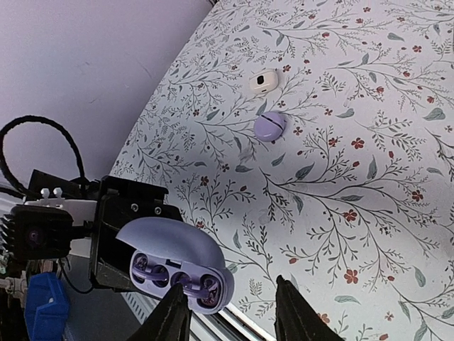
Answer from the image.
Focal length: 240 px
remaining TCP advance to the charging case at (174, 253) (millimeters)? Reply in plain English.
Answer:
Looking down the gripper's axis, the fingertips are behind the charging case at (174, 253) by 18 millimeters.
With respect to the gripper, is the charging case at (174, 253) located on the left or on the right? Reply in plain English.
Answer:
Aligning the TCP with the charging case at (174, 253) requires a shift to the left.
